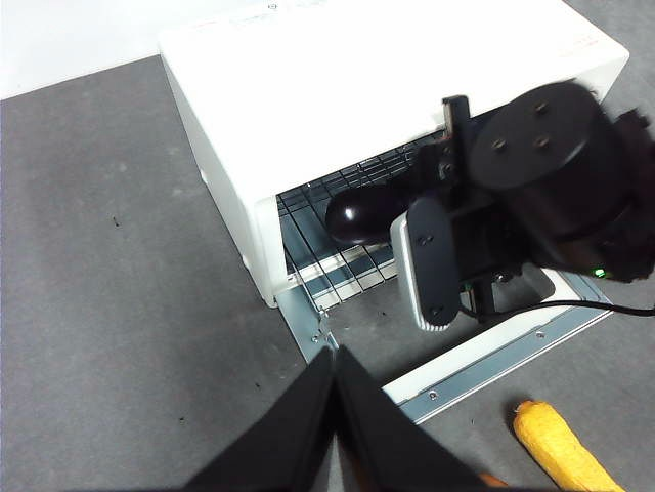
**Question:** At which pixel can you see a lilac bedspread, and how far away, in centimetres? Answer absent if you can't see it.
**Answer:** absent

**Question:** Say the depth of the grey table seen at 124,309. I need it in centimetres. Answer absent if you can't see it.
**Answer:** 49.0 centimetres

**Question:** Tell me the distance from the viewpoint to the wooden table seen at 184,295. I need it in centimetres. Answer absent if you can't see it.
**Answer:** absent

